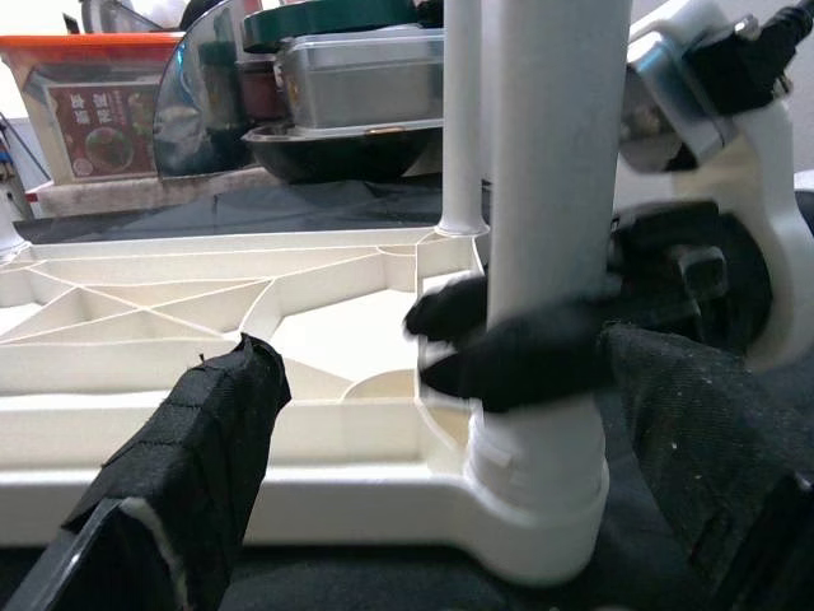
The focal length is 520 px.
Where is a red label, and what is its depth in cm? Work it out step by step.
Location: (106, 120)
Endpoints: (102, 86), (105, 176)
Apparent span = sqrt((105 - 102)^2 + (176 - 86)^2) = 90 px
Actual span ≈ 16.3 cm
Depth = focal length * actual span / apparent span = 520 * 16.3 / 90 = 94.2 cm
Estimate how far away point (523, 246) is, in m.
0.137
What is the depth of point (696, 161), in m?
0.155
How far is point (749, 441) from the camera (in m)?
0.065
